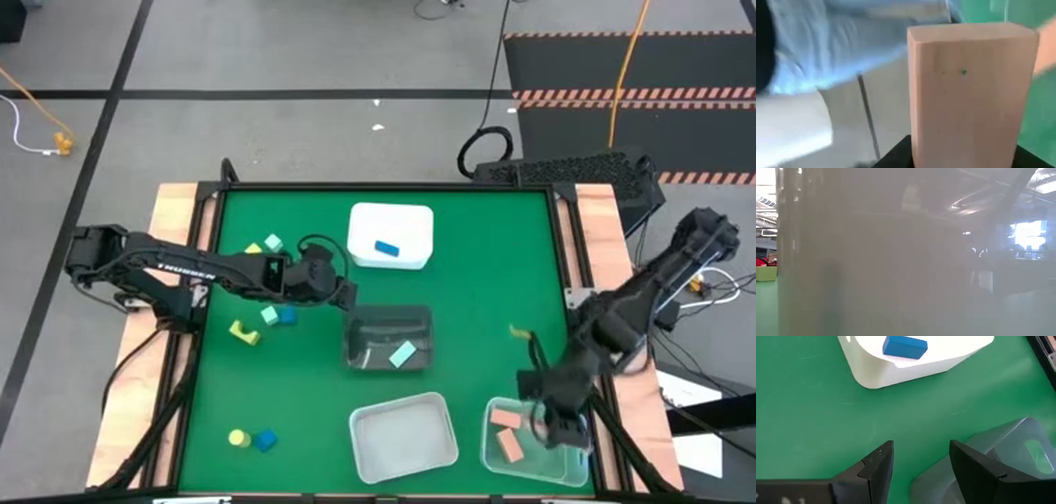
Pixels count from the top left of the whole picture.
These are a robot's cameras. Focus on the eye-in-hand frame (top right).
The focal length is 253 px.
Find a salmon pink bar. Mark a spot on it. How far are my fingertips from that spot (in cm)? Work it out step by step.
Where the fingertips would meet: pixel (948, 144), depth ≈ 10.9 cm
Salmon pink bar: pixel (966, 123), depth ≈ 7.0 cm
Ahead = object depth - fingertip depth = 7.0 - 10.9 = -3.9 cm
Right of the fingertips ≈ 0.1 cm
Down from the fingertips ≈ -1.3 cm
Distance = sqrt(ahead^2 + right^2 + down^2) = sqrt((-3.9)^2 + 0.1^2 + (-1.3)^2) = 4.1 cm
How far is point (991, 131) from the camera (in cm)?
7.1
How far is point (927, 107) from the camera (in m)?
0.07
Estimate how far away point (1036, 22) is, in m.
0.22
